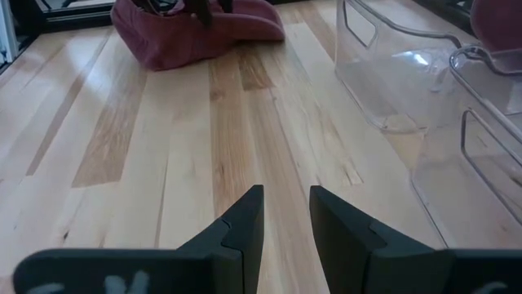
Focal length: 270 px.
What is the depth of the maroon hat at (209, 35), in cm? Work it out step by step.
Physical size ≈ 23.2 cm
Edge pixels: (120, 35), (284, 35)
Size in the image = 284 - 120 = 164 px
Depth = focal length * physical size / size in the image = 270 * 23.2 / 164 = 38.2 cm
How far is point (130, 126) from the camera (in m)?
0.30
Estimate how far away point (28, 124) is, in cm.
31.6
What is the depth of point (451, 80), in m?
0.16
